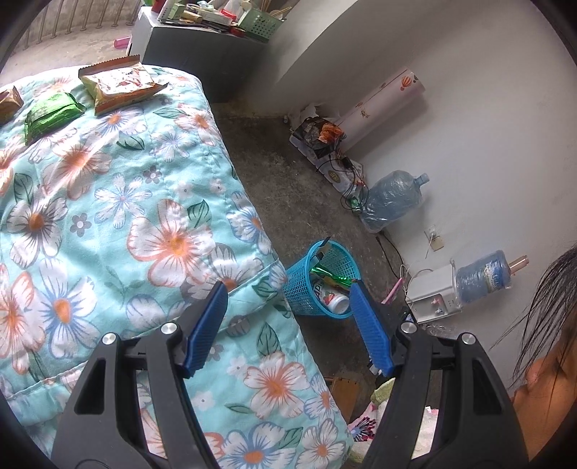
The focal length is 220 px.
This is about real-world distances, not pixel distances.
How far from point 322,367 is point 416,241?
44.21 inches

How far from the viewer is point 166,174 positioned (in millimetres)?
168

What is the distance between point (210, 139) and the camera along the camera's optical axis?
0.726 ft

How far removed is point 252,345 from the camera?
0.166 m

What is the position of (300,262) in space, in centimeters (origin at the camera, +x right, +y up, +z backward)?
(3.2, -10.3, -68.3)

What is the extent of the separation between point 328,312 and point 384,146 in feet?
3.953

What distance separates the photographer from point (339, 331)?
0.876 metres

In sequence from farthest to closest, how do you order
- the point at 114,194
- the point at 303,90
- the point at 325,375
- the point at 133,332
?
the point at 303,90
the point at 325,375
the point at 114,194
the point at 133,332

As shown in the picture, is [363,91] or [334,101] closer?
[363,91]

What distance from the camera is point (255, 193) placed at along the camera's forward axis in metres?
0.919

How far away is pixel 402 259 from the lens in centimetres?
152.1

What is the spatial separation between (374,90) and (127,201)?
1.370 m

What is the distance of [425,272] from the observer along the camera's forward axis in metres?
1.427

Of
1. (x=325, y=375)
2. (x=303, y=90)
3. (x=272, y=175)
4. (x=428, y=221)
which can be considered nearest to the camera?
(x=325, y=375)

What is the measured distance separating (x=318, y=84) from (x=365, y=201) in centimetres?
79.9

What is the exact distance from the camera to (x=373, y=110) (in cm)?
109.0

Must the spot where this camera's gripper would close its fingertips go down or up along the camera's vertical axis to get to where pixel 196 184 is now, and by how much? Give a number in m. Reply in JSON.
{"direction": "up", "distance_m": 0.075}

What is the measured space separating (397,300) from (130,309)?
4.850 feet

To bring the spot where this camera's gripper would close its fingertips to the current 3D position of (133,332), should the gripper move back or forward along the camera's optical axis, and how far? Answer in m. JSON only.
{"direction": "back", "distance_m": 0.024}

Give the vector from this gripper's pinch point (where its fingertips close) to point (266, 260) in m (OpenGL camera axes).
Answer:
(-0.022, 0.006, -0.073)

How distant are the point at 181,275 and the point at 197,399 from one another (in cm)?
9.8

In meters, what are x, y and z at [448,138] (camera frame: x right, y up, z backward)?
(0.988, 0.566, -1.038)

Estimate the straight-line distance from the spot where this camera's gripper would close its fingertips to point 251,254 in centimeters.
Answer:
7.2

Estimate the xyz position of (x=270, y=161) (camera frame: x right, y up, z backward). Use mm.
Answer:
(-99, 337, -1065)

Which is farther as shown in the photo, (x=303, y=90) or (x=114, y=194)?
(x=303, y=90)

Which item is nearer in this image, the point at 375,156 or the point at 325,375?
the point at 325,375

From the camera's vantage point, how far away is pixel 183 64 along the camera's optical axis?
0.635 m
